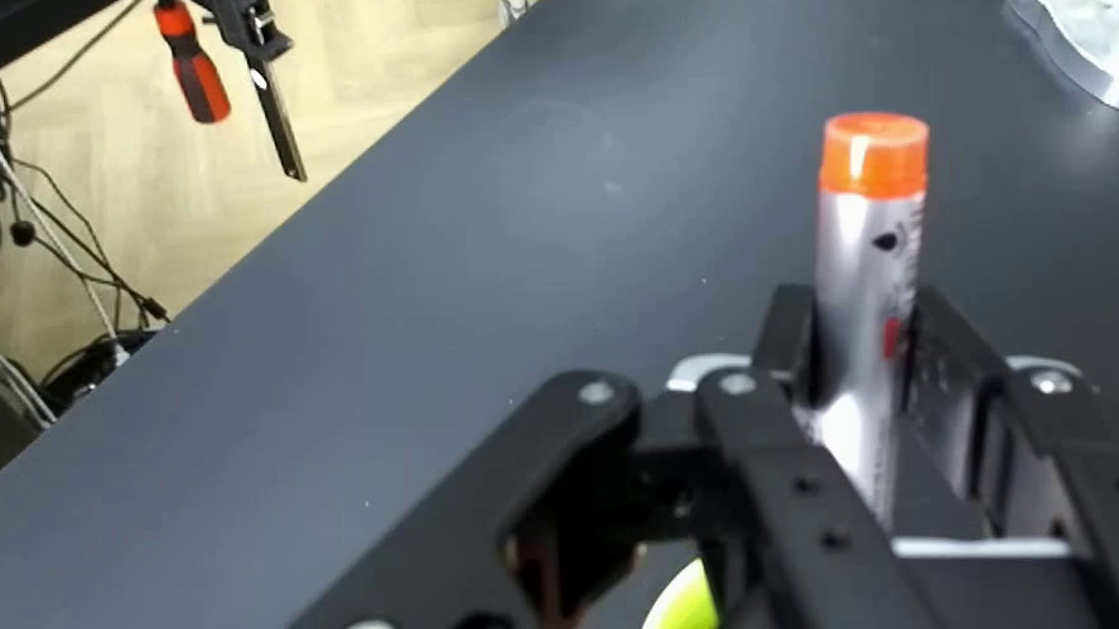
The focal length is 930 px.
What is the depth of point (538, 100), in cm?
50.7
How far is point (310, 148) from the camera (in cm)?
148.9
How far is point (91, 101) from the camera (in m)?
1.50
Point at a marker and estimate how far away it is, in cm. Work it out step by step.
Location: (874, 143)
Edges: (816, 313), (908, 322)
Size in pixels = √((908 − 816)² + (322 − 313)²) = 92 px
Actual size ≈ 1.6 cm
Distance = focal length × actual size ÷ size in pixels = 930 × 1.6 ÷ 92 = 16.2 cm
